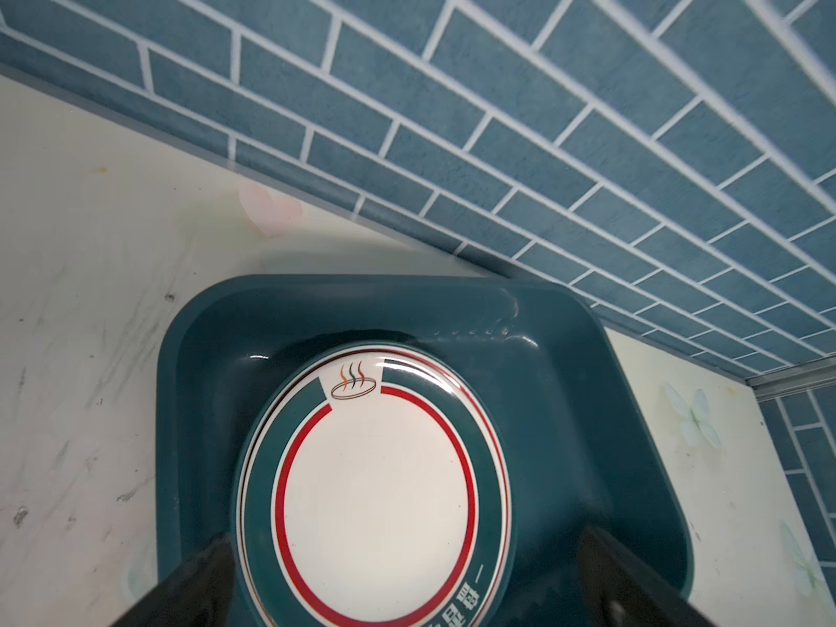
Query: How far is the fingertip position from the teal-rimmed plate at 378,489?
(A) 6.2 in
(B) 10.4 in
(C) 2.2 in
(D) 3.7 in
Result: A
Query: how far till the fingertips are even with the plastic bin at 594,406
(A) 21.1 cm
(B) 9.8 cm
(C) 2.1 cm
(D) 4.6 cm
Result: A
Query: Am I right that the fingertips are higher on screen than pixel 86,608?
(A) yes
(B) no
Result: A
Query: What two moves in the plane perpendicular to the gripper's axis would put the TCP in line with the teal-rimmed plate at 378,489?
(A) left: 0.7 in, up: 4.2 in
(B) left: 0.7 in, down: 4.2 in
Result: B
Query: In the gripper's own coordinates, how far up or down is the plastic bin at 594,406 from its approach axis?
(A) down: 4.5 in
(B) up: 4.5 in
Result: A
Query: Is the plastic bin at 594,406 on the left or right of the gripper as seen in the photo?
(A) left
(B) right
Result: B
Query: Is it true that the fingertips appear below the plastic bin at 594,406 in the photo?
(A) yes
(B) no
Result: A
